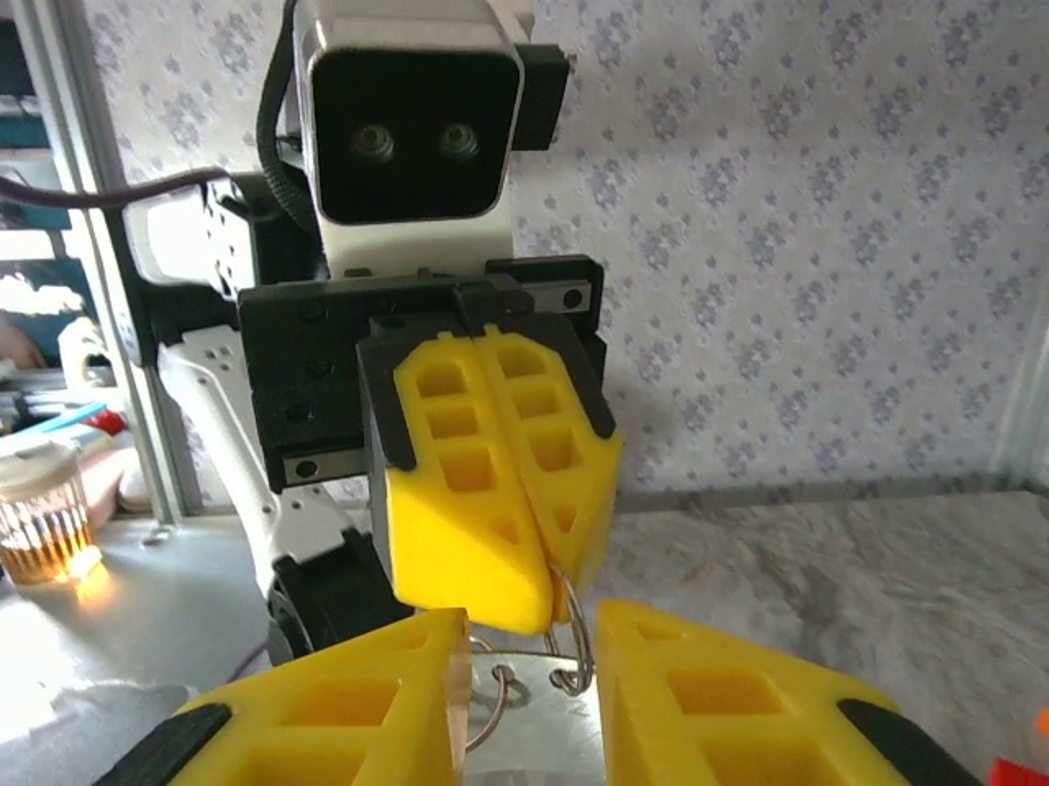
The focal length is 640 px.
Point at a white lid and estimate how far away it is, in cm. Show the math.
Position in the image: (38, 467)
Edge pixels: (38, 444), (38, 495)
Size in the image = 495 − 444 = 51 px
Physical size ≈ 4.8 cm
Distance from the camera = focal length × physical size ÷ size in the image = 640 × 4.8 ÷ 51 = 60.2 cm
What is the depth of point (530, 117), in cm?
14.5
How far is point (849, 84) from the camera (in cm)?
62.9
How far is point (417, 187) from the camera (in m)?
0.14
